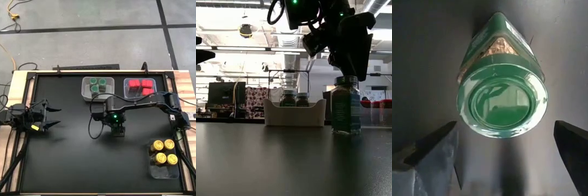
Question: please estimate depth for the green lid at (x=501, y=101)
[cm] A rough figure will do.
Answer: 9 centimeters

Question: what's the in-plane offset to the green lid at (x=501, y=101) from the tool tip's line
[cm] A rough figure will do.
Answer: Left: 1 centimeter and up: 2 centimeters

